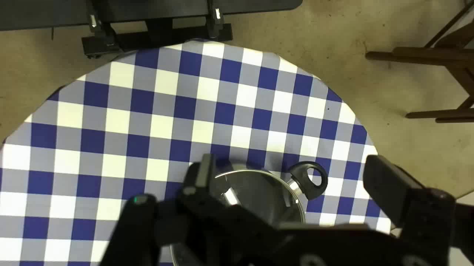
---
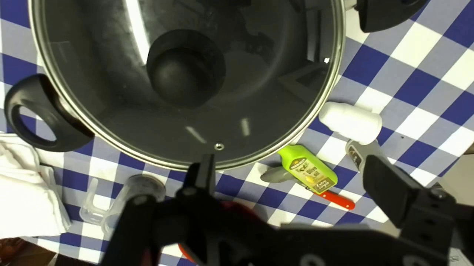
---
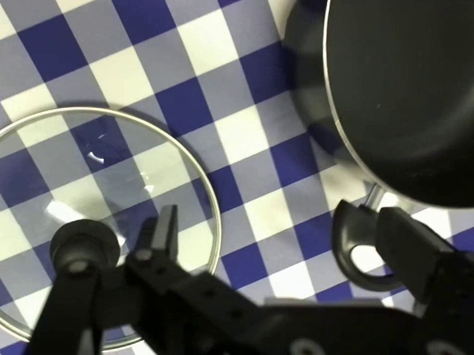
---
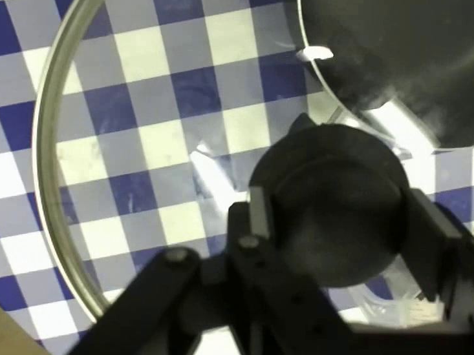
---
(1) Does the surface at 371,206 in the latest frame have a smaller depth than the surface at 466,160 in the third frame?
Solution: yes
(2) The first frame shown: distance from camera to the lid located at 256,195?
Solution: 569 mm
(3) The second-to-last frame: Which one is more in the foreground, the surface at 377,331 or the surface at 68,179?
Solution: the surface at 377,331
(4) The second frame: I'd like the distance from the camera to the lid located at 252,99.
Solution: 344 mm
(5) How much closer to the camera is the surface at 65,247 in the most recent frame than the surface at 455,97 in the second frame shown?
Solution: 147 mm
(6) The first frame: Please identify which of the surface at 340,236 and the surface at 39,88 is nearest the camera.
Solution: the surface at 340,236
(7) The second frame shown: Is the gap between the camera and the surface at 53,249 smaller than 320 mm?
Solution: no
